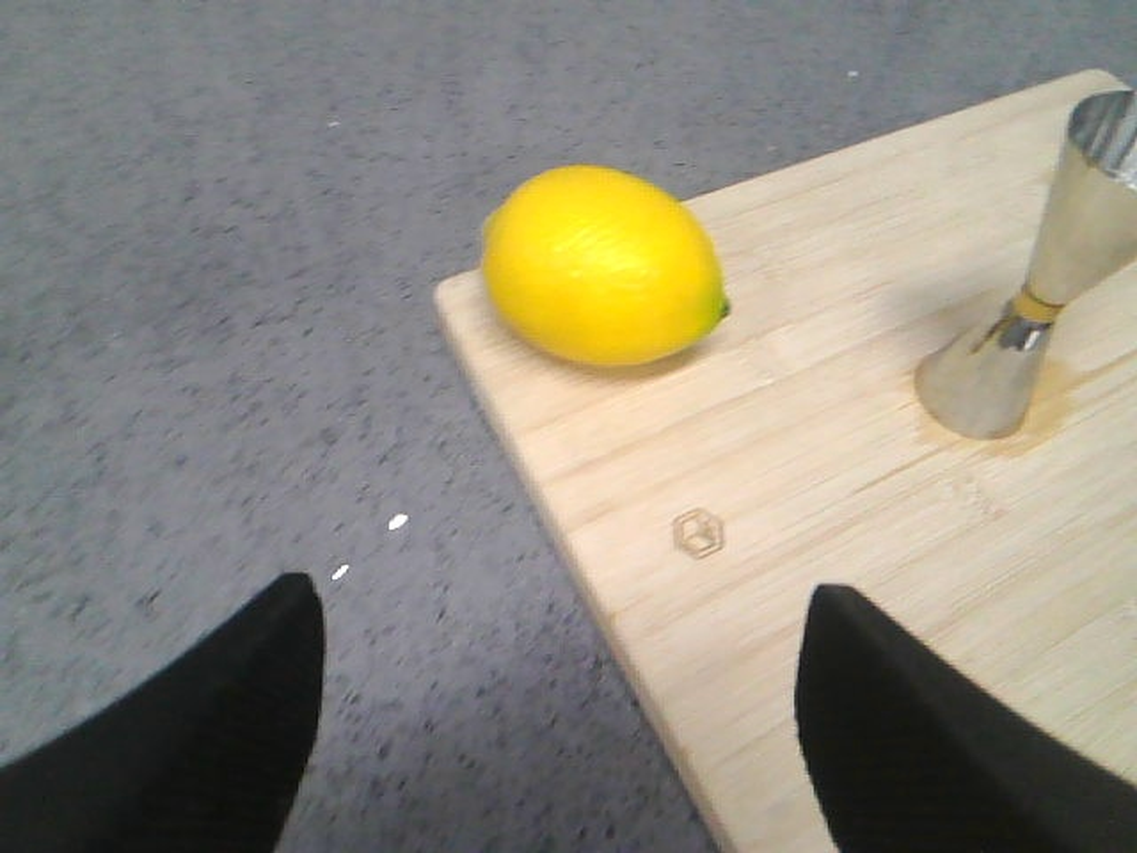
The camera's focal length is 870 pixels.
If the jigger at 977,382 were knocked straight sideways toward the closer of the photo's left and right edges, which edge would it head for, left or right?
right

If the camera image were flipped horizontally, on which side of the lemon at 601,271 would the jigger at 977,382 appear, left or right?
left

